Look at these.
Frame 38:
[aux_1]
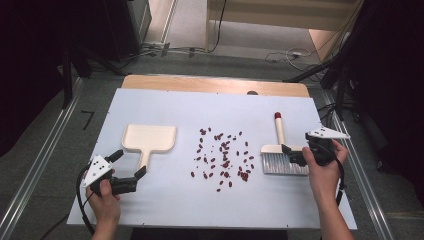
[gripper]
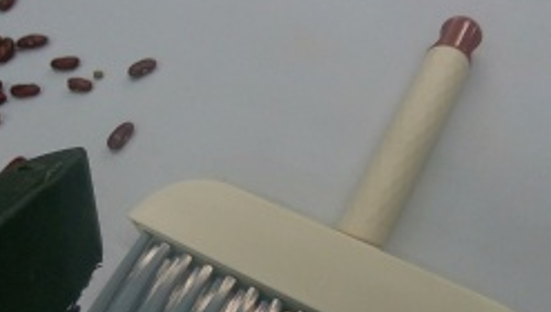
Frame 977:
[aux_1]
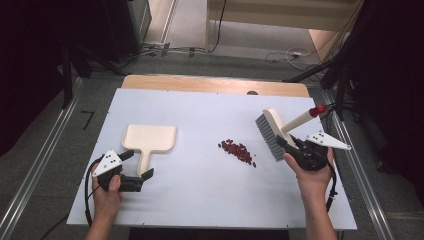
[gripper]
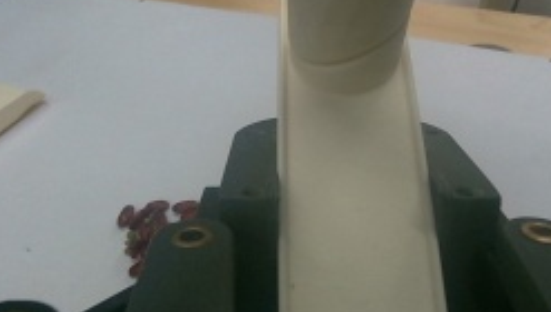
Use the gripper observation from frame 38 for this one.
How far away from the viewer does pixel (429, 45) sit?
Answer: 0.265 m
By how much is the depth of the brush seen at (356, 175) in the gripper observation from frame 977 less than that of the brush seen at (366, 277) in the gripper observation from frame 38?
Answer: 0.083 m
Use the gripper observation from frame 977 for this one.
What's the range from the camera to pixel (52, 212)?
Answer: 0.302 m
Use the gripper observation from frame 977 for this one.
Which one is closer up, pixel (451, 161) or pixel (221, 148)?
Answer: pixel (451, 161)
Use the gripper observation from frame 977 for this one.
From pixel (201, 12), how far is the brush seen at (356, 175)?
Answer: 0.429 m
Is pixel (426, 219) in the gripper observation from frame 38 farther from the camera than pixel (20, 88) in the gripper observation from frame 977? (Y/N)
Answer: N
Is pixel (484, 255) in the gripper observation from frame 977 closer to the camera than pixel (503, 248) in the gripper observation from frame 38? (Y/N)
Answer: Y
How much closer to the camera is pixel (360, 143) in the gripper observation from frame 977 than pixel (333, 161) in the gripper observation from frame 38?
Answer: 0.133 m
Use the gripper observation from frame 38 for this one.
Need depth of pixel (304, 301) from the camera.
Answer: 0.162 m
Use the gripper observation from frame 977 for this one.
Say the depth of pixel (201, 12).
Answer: 0.480 m
